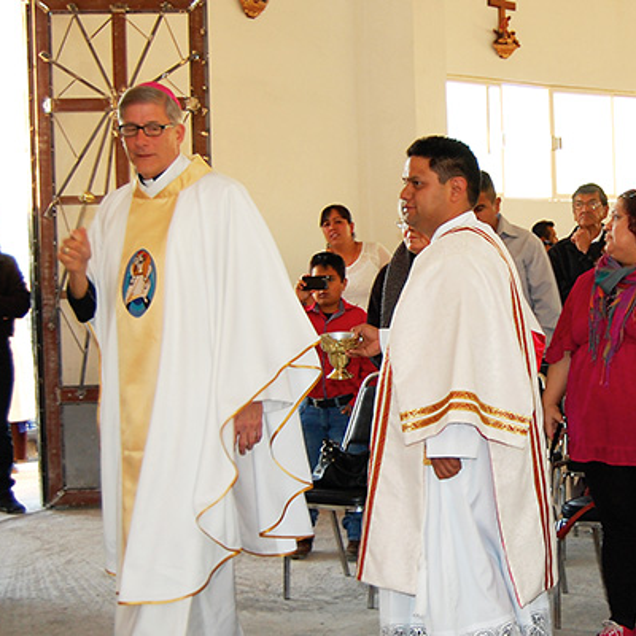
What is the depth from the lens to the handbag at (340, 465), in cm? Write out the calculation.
Edges: (314, 470), (367, 470)
Actual size across the view ≈ 22.8 cm
Size in pixels = 367 - 314 = 53 px
Focal length ≈ 1200 px
Distance from the camera = focal length * actual size / size in pixels = 1200 * 22.8 / 53 = 516.2 cm
